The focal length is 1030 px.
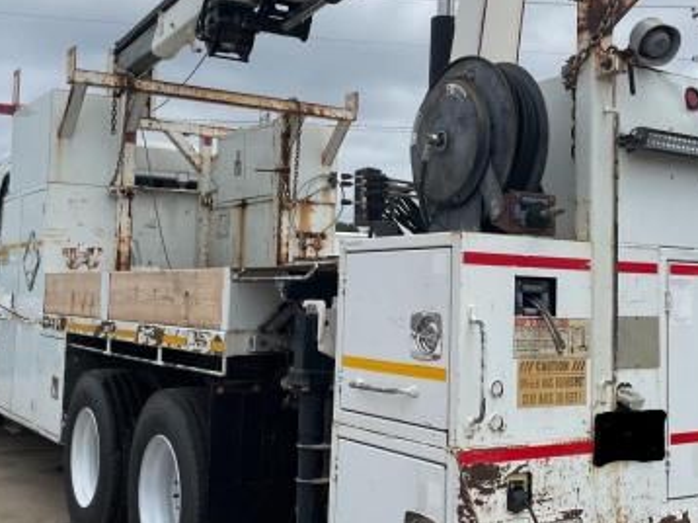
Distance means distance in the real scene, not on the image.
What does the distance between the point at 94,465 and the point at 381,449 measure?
3617 millimetres

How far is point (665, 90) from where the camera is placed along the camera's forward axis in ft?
13.2

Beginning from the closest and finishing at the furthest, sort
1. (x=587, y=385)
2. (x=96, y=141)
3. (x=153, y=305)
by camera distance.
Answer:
1. (x=587, y=385)
2. (x=153, y=305)
3. (x=96, y=141)

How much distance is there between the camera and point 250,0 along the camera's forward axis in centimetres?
722

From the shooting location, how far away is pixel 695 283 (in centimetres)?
405

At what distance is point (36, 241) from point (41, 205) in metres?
0.31

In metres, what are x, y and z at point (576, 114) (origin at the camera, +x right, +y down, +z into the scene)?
(0.89, -0.58, 3.94)

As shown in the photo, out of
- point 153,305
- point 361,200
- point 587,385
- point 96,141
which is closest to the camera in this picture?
point 587,385

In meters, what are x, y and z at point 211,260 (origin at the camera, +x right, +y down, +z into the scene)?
(-1.21, -0.01, 9.24)

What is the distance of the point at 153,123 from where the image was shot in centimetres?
896

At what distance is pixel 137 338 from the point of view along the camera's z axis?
6072mm

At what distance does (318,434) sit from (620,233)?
59.2 inches

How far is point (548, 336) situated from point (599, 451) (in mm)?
487

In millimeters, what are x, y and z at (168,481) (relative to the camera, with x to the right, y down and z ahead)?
(-975, 1194, 5758)

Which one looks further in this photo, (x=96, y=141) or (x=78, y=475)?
(x=96, y=141)

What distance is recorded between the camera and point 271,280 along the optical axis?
4944mm

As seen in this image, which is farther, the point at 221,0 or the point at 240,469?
the point at 221,0

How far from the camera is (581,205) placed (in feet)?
12.7

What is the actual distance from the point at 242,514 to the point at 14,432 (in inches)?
293

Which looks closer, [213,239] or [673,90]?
[673,90]

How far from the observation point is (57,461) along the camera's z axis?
33.3 ft

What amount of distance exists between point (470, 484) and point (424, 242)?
83cm

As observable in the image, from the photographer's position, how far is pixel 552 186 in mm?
4139
